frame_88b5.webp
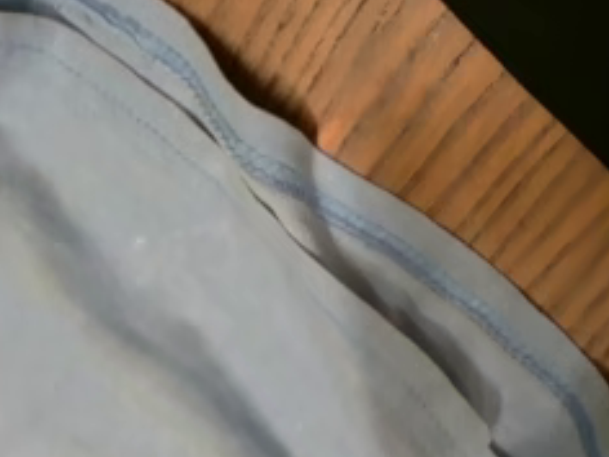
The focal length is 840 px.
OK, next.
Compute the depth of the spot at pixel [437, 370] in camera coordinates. 21.5 cm
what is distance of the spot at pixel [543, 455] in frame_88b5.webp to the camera 21.1 cm
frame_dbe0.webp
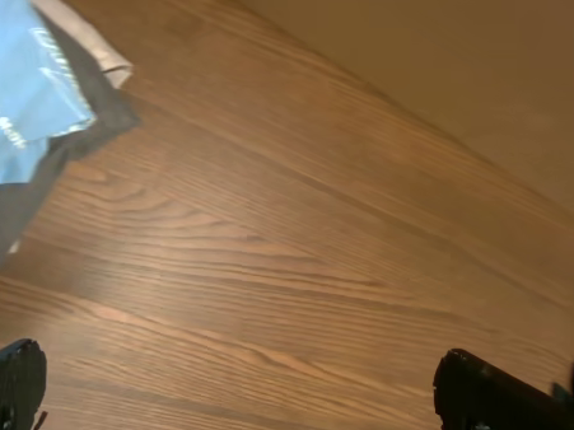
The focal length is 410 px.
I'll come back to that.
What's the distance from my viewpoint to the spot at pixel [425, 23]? 44.9 cm
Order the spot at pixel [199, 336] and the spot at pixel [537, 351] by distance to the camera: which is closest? the spot at pixel [199, 336]
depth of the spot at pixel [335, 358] 52.1 cm
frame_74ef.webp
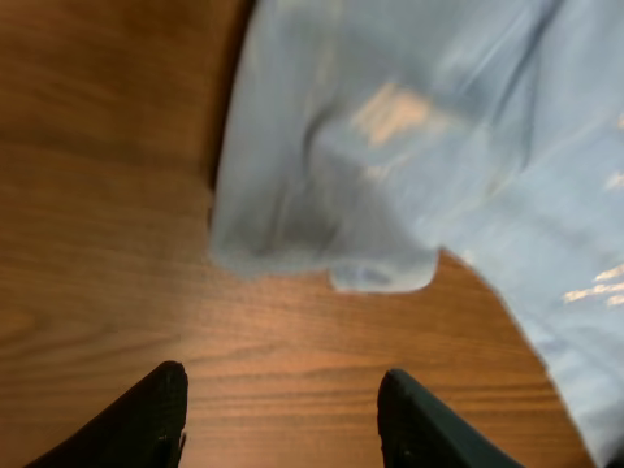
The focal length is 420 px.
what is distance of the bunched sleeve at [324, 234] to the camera 17.9 cm
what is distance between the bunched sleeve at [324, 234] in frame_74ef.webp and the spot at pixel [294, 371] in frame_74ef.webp 8.7 cm
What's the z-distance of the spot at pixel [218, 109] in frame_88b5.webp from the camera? 20.8 cm
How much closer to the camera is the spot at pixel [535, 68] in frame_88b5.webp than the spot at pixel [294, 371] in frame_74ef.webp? 3.5 cm
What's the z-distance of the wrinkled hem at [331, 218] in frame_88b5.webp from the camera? 21.2 cm
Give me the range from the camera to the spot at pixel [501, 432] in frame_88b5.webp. 21.4 cm
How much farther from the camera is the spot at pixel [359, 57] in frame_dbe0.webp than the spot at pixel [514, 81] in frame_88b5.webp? 34.0 cm
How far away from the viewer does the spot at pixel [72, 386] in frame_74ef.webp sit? 21.0 cm
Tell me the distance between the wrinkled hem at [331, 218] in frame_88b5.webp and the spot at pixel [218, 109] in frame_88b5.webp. 3.8 cm
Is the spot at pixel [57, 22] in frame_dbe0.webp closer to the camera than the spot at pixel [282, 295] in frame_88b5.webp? no
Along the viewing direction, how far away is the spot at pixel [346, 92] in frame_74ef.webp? 15.4 cm
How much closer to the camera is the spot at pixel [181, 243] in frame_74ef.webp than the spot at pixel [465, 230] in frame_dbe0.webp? 48.6 cm
